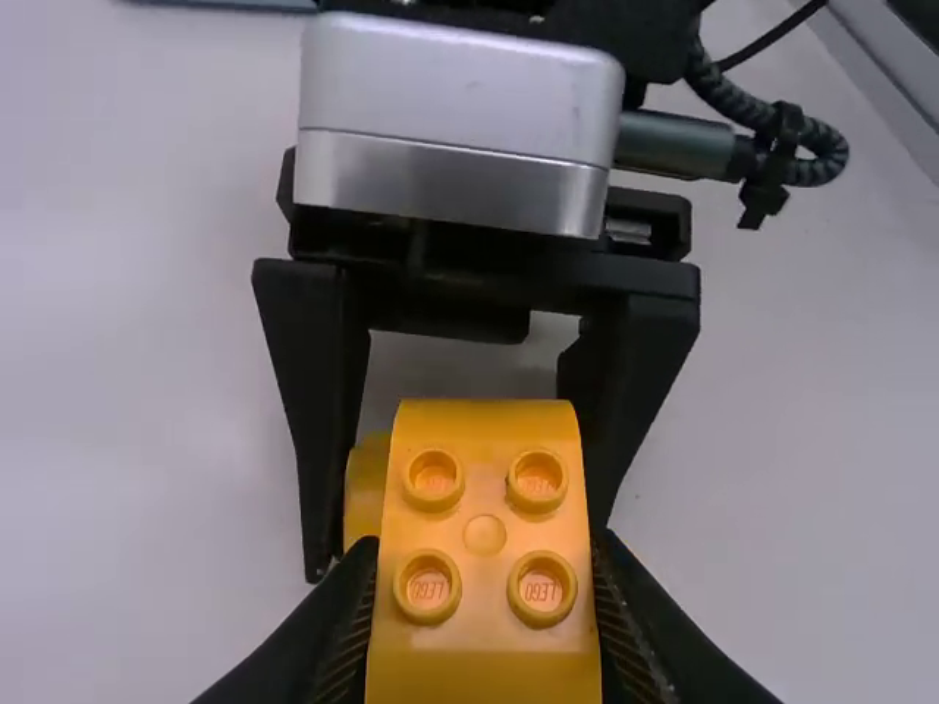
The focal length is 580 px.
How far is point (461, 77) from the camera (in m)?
0.07
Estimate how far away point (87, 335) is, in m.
0.20
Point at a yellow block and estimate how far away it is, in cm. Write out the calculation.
Position in the image: (484, 646)
Edges: (379, 552), (590, 552)
Span in pixels = 590 - 379 = 211 px
Physical span ≈ 3.1 cm
Depth = focal length × physical span / span in pixels = 580 × 3.1 / 211 = 8.5 cm
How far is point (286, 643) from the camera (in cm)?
6.0
